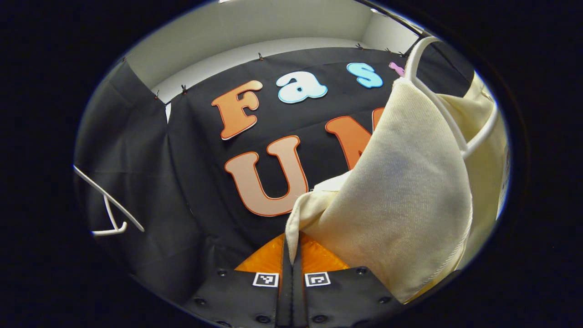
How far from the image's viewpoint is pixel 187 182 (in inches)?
22.42

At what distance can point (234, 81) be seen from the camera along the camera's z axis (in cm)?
65.8

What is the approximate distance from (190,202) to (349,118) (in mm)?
822

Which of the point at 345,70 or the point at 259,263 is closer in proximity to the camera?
the point at 259,263

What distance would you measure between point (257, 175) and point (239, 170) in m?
0.082

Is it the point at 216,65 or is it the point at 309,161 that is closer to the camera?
the point at 309,161

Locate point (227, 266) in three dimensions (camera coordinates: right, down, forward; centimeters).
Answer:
(-30.4, 54.4, 48.8)

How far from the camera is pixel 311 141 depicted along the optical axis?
1.829 feet

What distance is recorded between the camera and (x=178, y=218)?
452 mm

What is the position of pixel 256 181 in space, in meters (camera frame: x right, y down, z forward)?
(-0.139, 0.072, 0.558)

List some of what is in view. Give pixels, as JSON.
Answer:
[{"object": "cream garment", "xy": [405, 192]}, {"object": "spare white hanger", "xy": [108, 198]}]

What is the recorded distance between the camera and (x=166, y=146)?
56.0cm

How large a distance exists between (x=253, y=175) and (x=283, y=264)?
0.502m

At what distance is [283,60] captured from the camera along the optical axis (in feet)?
2.137

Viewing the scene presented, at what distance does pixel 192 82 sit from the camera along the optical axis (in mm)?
748

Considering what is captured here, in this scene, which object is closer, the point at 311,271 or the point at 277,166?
the point at 311,271

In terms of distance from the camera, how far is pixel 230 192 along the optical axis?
1.936 ft

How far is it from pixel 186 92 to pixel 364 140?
3.753 ft
